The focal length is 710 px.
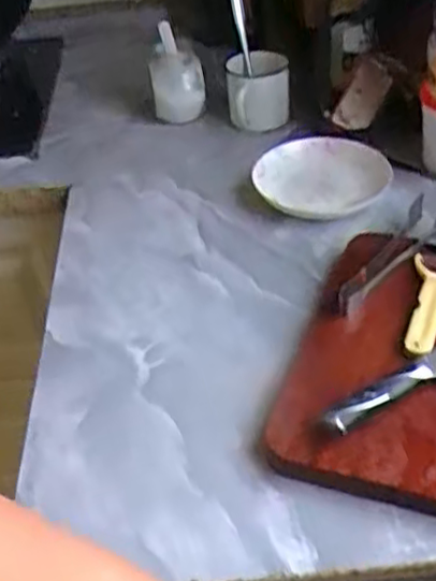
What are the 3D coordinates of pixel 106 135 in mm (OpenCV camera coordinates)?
(-175, -243, 1160)

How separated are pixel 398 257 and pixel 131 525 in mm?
405

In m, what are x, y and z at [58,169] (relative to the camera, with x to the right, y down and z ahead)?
(-0.247, -0.187, 1.136)

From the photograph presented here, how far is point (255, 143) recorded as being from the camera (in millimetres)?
1076

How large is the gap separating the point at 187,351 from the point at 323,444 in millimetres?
199

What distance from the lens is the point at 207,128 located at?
114.0cm

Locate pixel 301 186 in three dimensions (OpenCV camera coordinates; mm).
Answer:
(110, -137, 957)

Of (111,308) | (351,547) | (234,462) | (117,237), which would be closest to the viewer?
(351,547)

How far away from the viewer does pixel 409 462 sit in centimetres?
58.2

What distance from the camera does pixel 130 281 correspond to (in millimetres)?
846

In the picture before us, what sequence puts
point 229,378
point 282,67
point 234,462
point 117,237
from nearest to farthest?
point 234,462 → point 229,378 → point 117,237 → point 282,67

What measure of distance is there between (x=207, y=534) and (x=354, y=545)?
12.1cm

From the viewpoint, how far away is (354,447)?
0.599 meters

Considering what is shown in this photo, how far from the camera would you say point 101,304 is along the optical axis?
82.1 cm

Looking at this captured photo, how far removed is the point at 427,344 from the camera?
0.675m

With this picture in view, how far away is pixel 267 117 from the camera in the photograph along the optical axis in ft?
3.602

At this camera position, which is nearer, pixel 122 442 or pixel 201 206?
pixel 122 442

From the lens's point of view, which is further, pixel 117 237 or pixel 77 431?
pixel 117 237

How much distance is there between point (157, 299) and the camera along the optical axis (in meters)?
0.823

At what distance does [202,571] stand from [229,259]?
402 mm

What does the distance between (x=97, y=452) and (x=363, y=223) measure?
17.28 inches

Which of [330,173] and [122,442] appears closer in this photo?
[122,442]

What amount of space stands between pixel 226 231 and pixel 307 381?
28.1 cm
